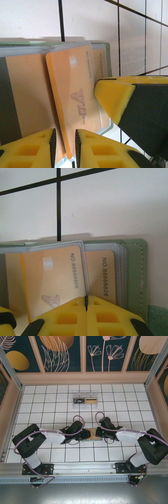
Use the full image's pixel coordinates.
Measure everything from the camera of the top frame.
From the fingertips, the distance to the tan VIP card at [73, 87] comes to 4 cm.
